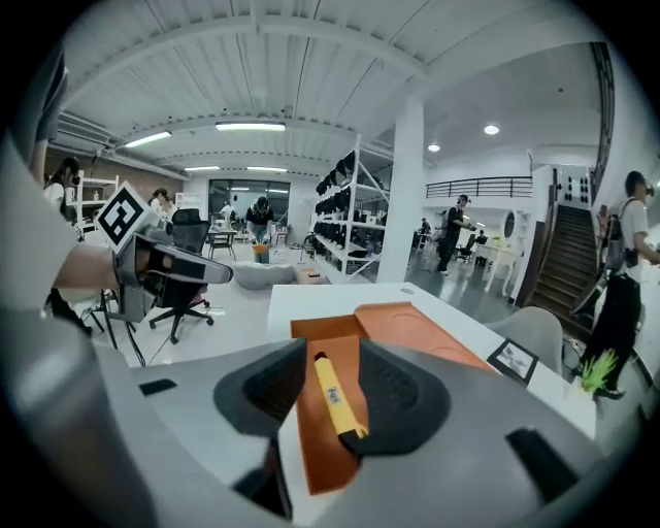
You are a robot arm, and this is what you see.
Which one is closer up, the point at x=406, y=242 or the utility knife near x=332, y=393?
The utility knife near x=332, y=393.

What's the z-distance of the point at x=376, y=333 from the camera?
0.24 m.

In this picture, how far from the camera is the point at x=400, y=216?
1.59 m.

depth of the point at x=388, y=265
1.76 m.

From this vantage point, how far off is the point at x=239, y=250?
4.21 m.

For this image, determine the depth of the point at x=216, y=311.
1.48 m.

